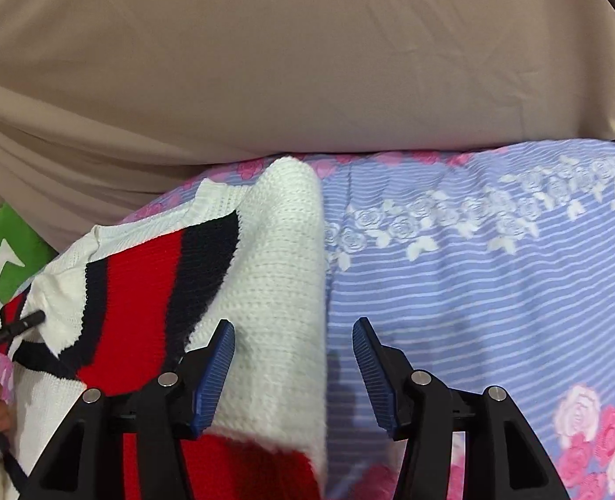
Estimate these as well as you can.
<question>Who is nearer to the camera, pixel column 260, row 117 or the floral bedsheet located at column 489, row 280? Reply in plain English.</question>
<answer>Pretty sure it's the floral bedsheet located at column 489, row 280.</answer>
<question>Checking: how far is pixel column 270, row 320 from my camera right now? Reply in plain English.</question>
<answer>12.5 cm from the camera.</answer>
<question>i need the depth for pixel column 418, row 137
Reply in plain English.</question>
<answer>The camera is 21.7 cm from pixel column 418, row 137.</answer>
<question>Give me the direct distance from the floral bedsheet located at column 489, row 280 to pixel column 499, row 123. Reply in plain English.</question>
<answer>Around 15.5 cm.</answer>
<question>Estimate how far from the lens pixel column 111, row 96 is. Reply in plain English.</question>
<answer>That's 17.3 cm.</answer>
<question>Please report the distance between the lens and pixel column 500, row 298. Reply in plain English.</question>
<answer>It's roughly 12.7 cm from the lens.</answer>
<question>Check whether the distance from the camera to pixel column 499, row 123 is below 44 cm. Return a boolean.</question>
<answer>True</answer>
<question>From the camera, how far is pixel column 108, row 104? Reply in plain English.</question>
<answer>About 18.2 cm.</answer>
